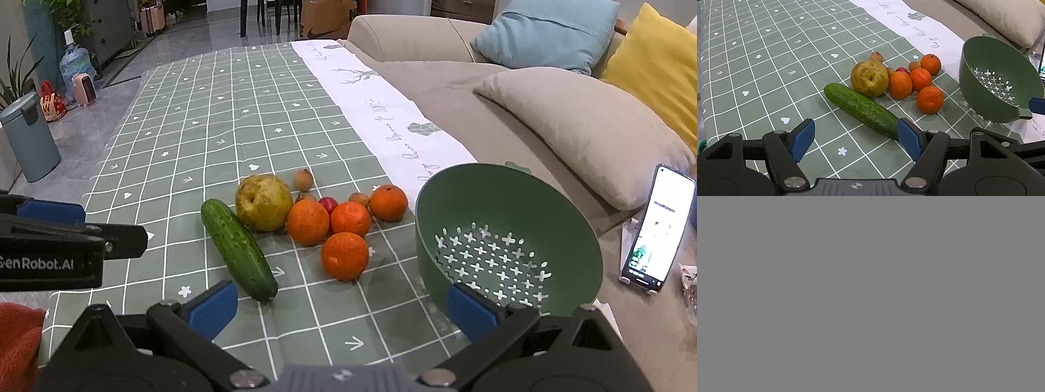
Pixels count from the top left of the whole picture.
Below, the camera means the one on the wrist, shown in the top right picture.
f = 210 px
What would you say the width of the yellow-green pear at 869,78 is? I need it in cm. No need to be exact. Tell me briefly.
My estimate is 6 centimetres.
